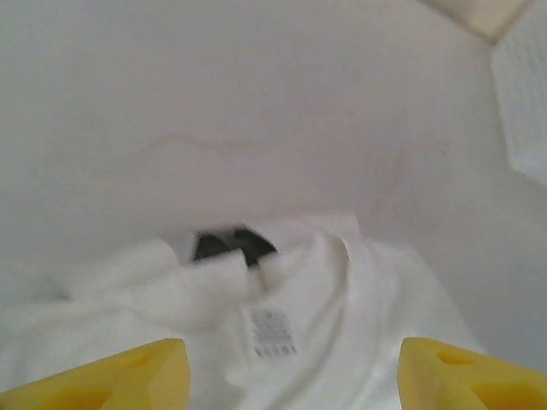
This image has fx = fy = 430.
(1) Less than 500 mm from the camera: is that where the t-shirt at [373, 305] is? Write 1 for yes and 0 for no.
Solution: 1
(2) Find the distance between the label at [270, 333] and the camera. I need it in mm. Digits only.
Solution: 205
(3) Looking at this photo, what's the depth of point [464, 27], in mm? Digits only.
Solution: 566
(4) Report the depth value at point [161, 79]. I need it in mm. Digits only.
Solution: 293
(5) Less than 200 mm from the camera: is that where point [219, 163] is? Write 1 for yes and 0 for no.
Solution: 0
